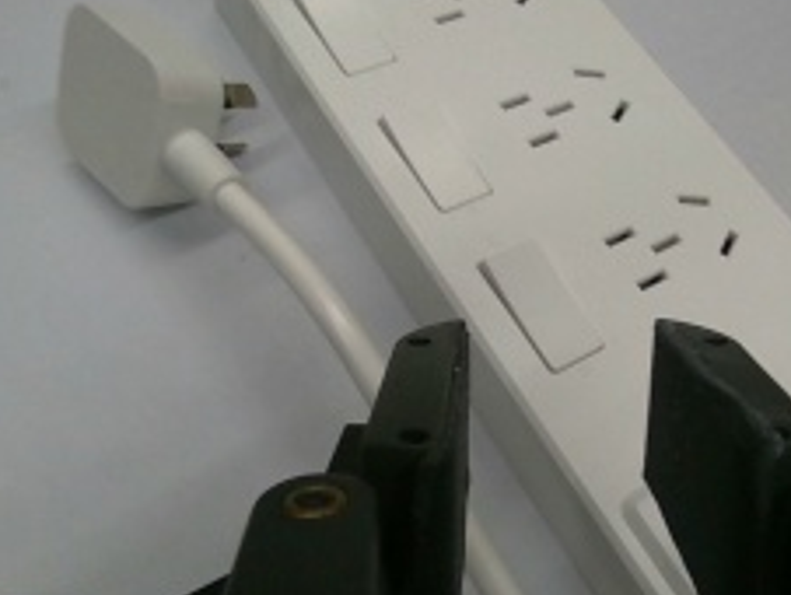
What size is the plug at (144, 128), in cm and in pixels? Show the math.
Real size: about 3.8 cm
Edges: (126, 206), (167, 32)
Size in the image = sqrt((167 - 126)^2 + (206 - 32)^2) = 179 px
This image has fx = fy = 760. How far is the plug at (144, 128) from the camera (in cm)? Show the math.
Depth = focal length * real size / size in the image = 760 * 3.8 / 179 = 16.1 cm
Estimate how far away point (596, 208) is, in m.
0.174
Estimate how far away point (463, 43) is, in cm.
18.8
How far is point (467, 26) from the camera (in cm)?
19.1
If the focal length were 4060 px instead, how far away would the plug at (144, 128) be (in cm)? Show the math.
Depth = focal length * real size / size in the image = 4060 * 3.8 / 179 = 86.2 cm
